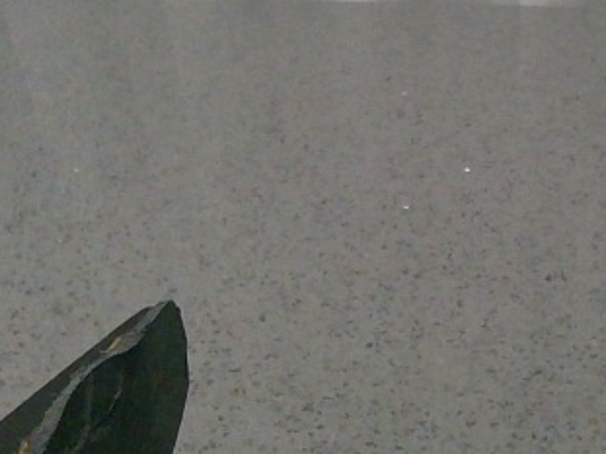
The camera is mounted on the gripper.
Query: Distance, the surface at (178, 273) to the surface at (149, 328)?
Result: Just about 10.8 in.
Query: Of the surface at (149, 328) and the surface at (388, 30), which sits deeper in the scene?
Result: The surface at (388, 30), by depth.
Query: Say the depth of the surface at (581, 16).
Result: 24.5 in or so.
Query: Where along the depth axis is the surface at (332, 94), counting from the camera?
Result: Somewhere near 20.2 in.
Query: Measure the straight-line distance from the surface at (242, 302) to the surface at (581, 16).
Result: Straight line: 17.2 in.
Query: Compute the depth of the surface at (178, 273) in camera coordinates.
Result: Approximately 14.4 in.
